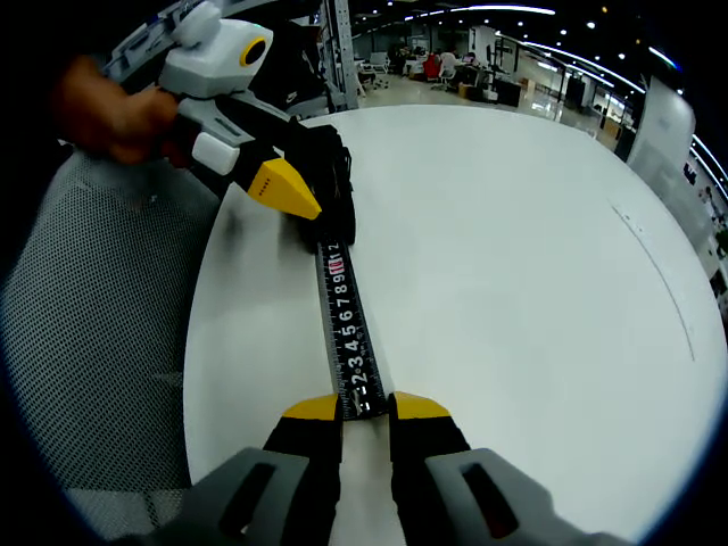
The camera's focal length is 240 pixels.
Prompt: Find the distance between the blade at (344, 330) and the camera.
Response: Looks like 5.5 in.

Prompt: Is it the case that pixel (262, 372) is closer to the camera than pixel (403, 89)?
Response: yes

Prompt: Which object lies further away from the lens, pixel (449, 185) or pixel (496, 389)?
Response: Looks like pixel (449, 185).

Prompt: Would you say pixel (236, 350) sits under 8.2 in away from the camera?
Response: yes

